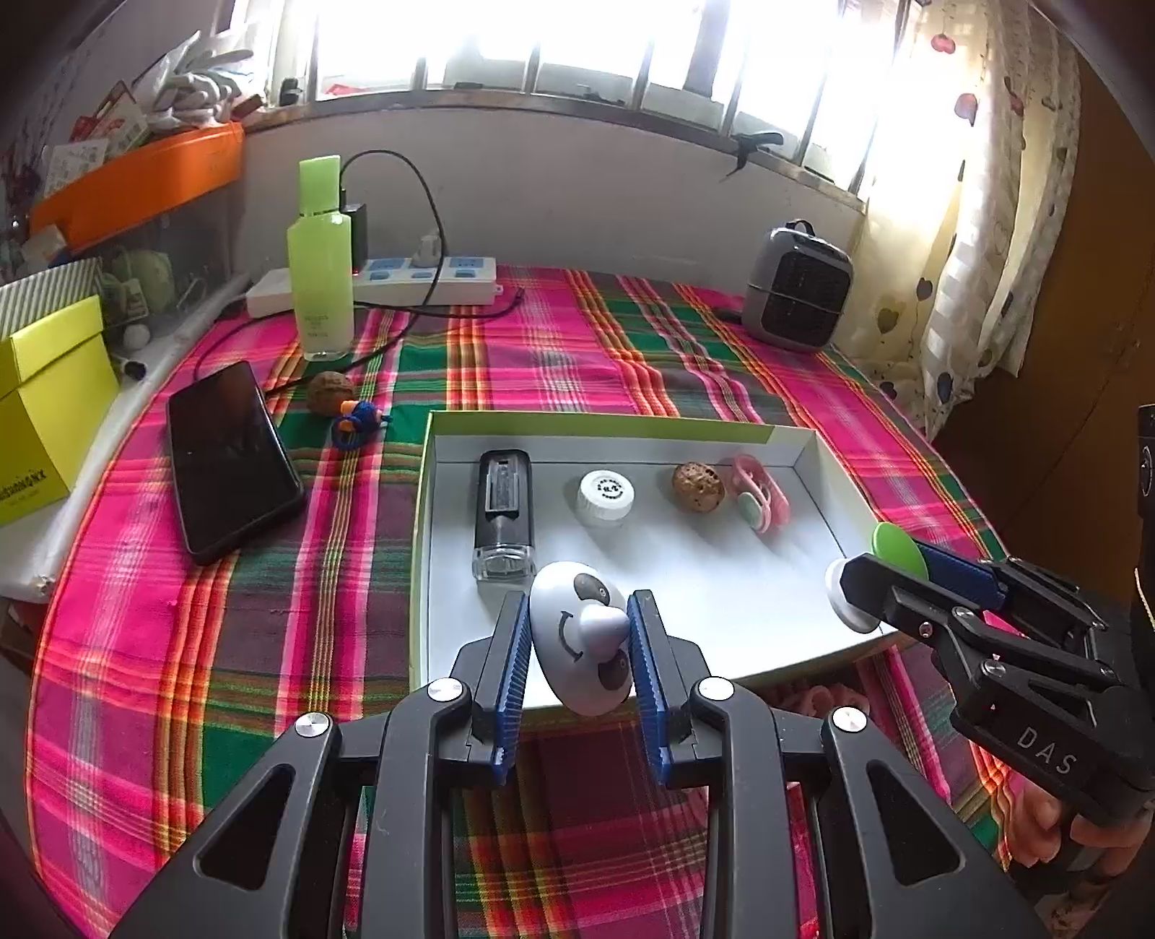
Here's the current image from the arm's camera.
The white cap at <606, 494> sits 21.4 centimeters from the camera.
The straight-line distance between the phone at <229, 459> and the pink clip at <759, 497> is 30.4 centimeters.
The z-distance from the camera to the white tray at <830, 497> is 25.3 centimeters.
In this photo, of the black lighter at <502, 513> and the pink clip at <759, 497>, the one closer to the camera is the black lighter.
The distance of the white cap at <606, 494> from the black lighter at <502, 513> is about 5.3 centimeters.
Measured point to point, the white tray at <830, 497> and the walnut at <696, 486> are 10.4 centimeters apart.
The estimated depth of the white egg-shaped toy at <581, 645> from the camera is 10.8 centimeters.
